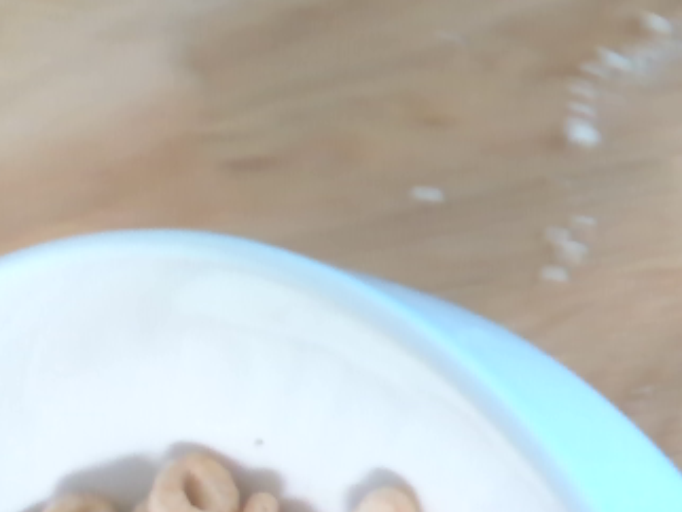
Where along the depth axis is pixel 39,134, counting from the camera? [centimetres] ~32.4 cm
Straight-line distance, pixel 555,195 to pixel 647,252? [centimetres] ~2.4 cm
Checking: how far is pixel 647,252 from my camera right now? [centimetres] ~27.9 cm
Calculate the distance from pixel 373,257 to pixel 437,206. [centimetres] ~1.9 cm
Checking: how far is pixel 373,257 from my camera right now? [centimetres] ~29.6 cm
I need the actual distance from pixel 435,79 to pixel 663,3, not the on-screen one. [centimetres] ~5.5 cm
